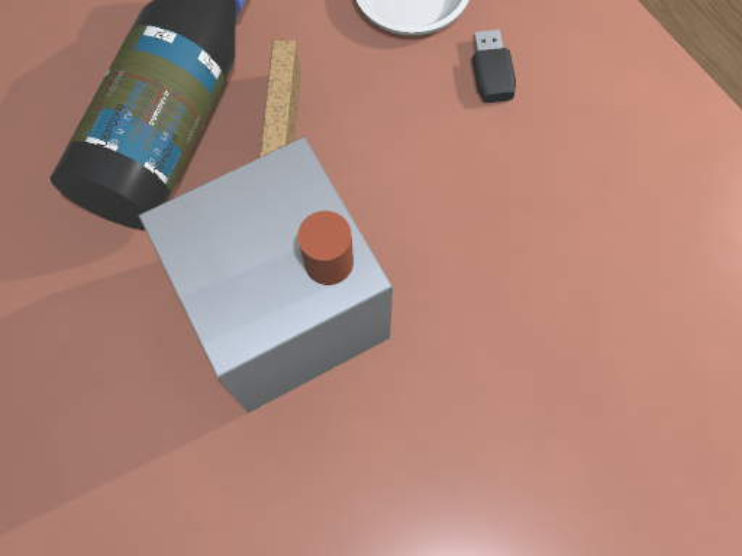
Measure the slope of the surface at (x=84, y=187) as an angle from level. about 90°
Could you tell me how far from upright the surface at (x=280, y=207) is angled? about 90°
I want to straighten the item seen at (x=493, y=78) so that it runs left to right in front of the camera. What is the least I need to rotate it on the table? about 83°
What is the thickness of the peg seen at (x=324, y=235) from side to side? about 0.017m
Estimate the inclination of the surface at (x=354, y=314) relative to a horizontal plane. about 89°
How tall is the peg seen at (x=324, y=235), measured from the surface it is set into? about 0.024m
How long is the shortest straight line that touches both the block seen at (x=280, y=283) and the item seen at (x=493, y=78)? about 0.092m
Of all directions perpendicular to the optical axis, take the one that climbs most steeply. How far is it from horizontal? about 20°
